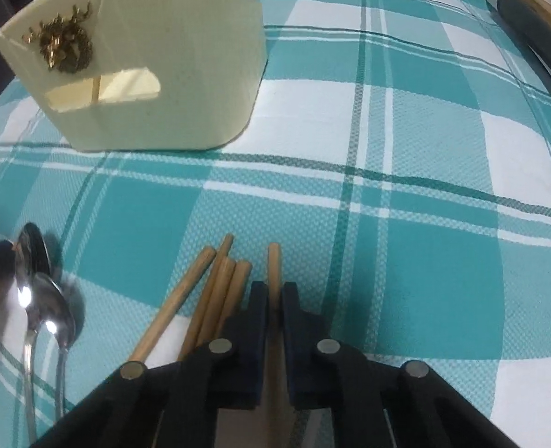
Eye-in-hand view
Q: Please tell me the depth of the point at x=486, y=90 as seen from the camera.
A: Roughly 179 millimetres.
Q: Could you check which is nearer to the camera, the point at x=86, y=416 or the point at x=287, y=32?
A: That's the point at x=86, y=416.
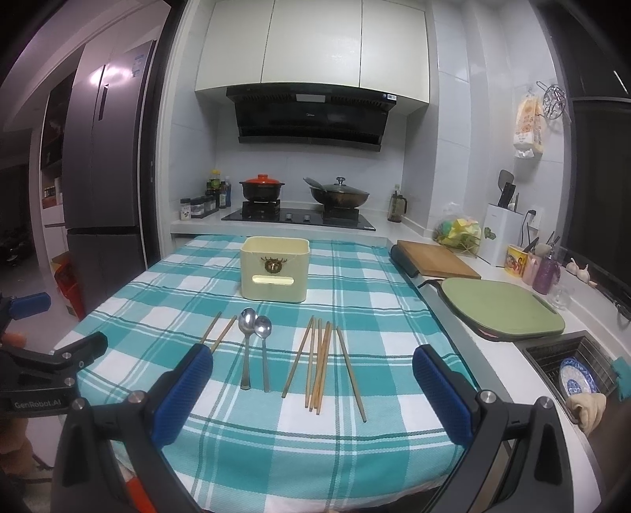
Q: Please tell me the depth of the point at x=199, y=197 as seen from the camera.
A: Roughly 1202 millimetres.
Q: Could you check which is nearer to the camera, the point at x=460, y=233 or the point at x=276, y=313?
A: That's the point at x=276, y=313.
